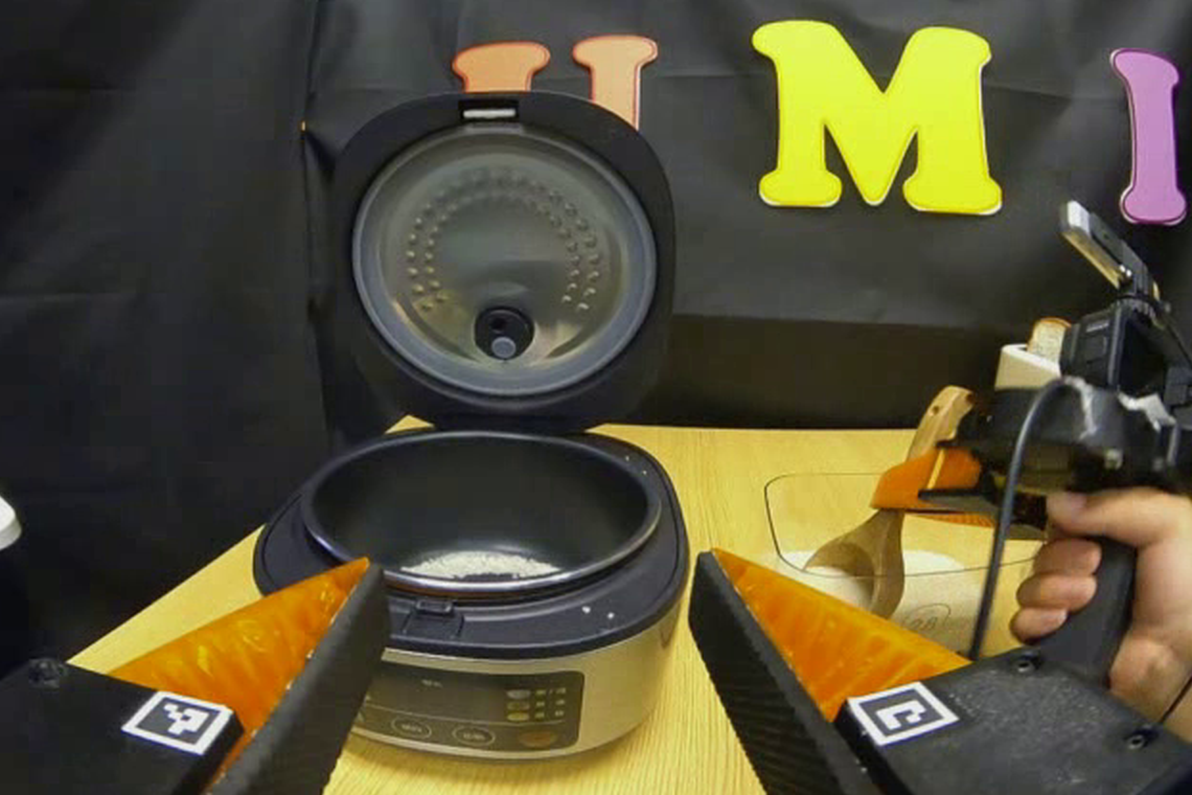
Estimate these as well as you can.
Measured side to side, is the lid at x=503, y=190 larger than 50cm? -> No
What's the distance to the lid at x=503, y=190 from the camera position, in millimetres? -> 350mm
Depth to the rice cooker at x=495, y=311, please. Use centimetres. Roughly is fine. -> 38cm
